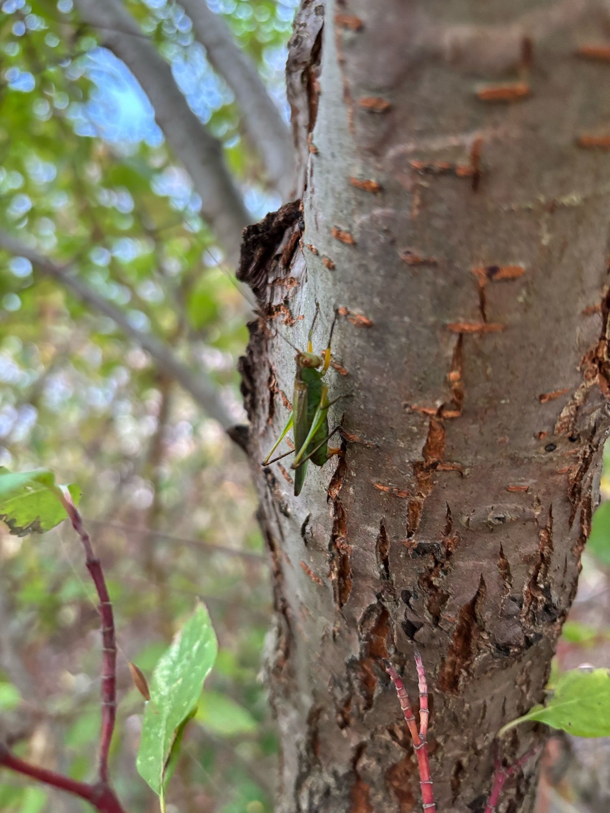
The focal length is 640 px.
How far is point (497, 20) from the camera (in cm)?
8.1
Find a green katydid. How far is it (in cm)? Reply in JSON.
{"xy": [309, 411], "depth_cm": 14.5}
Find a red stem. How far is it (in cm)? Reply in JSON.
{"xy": [106, 640], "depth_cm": 14.1}
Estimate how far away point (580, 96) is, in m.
0.085
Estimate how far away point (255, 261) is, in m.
0.150
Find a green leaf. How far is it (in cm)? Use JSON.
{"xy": [175, 694], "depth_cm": 15.4}
